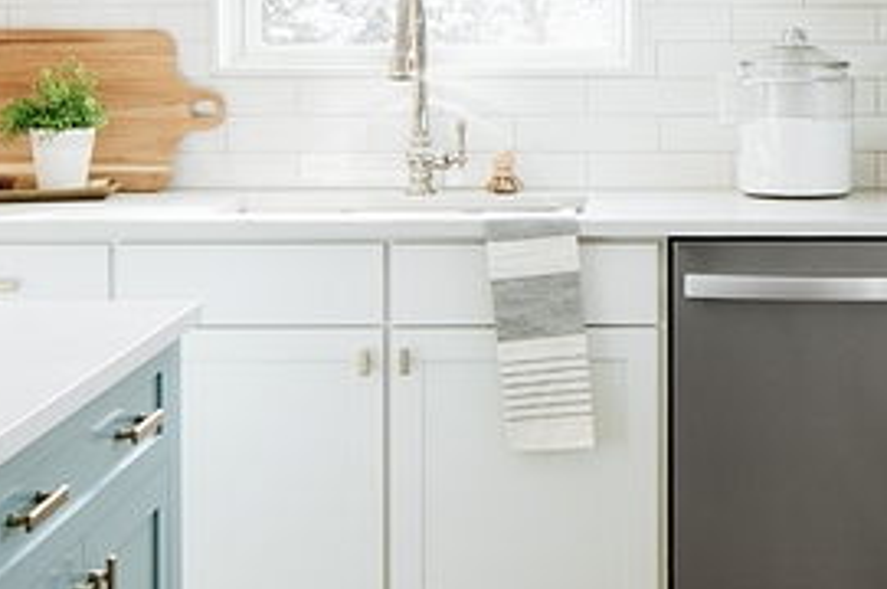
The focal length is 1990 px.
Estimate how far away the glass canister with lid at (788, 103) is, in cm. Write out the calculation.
Edges: (794, 29), (794, 198)
Physical size: about 33.8 cm
Size in the image = 198 - 29 = 169 px
Distance = focal length * physical size / size in the image = 1990 * 33.8 / 169 = 398.0 cm
